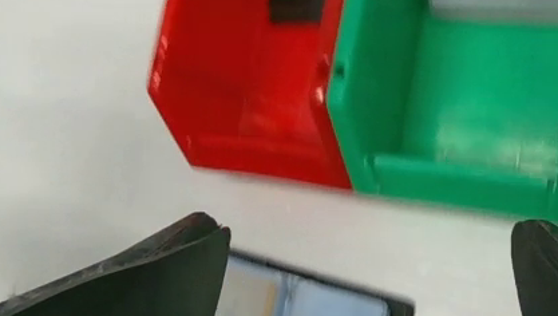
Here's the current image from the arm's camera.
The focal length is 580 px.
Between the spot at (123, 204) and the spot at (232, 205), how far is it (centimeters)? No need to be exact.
About 10 cm, straight-line.
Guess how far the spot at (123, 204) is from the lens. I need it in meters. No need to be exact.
0.46 m.
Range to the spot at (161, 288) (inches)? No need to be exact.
I'd say 4 in.
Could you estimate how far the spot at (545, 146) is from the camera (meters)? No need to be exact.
Somewhere near 0.29 m.
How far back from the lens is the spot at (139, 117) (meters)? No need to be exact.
That's 0.47 m.
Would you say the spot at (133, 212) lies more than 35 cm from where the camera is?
Yes
